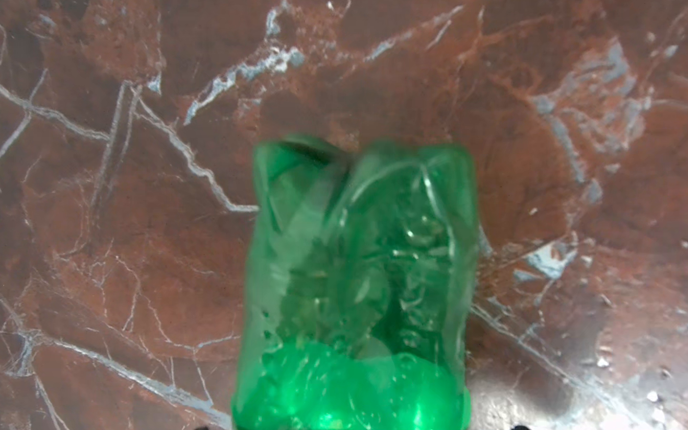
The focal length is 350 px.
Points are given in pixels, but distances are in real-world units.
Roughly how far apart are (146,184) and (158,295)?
46 millimetres

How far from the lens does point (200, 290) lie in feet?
0.495

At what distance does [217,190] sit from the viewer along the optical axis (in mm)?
142

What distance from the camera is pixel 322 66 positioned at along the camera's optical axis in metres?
0.122

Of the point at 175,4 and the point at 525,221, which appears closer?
the point at 525,221

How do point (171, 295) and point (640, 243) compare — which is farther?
point (171, 295)

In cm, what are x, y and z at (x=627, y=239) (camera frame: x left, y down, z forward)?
(-7.9, 0.6, 9.4)

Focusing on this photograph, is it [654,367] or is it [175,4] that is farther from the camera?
[175,4]

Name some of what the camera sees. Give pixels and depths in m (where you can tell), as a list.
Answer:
- crushed green plastic bottle (354, 290)
- red-brown marble table (620, 100): 0.092 m

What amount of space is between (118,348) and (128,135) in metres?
0.096

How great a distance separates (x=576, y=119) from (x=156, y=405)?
8.01 inches

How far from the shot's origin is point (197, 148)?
14.4 cm

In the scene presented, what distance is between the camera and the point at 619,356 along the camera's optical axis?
0.315ft

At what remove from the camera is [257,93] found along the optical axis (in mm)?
132

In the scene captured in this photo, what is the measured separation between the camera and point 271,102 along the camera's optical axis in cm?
13.0

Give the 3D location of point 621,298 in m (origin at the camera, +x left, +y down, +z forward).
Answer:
(-0.079, 0.022, 0.095)

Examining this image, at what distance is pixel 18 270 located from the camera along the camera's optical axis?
19.5 centimetres

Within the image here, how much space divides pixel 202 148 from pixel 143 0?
0.186 ft
